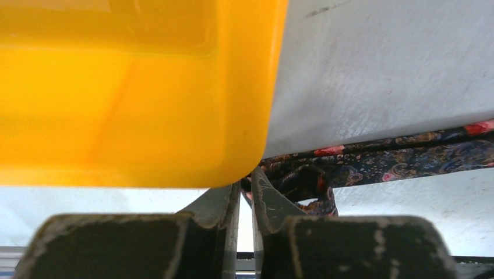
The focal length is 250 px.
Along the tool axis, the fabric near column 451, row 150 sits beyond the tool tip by 0.4 inches.
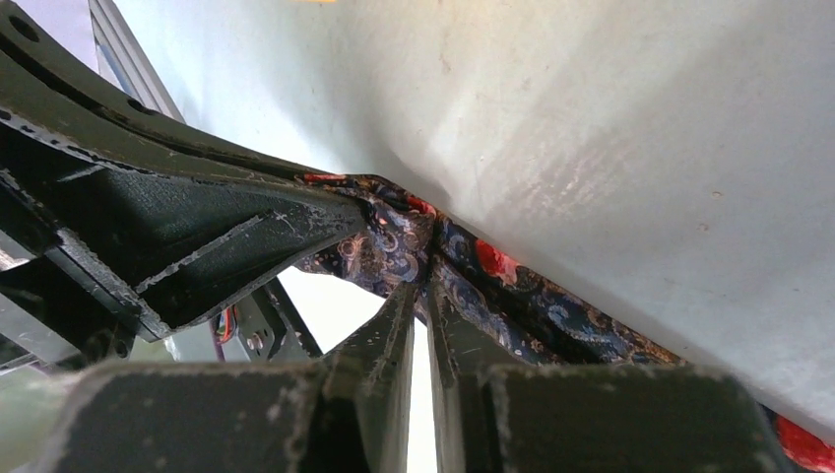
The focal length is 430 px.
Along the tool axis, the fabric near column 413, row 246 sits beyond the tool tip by 0.6 inches.
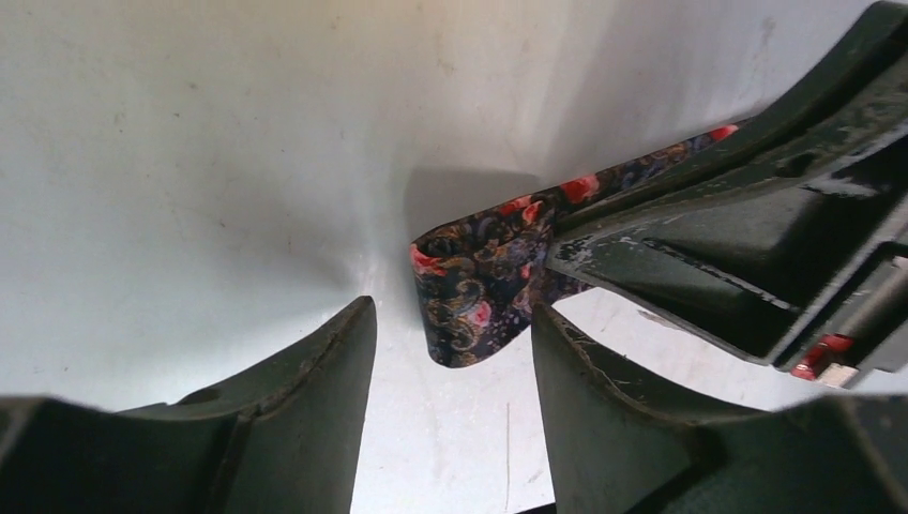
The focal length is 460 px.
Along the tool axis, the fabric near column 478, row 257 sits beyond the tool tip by 0.8 inches.
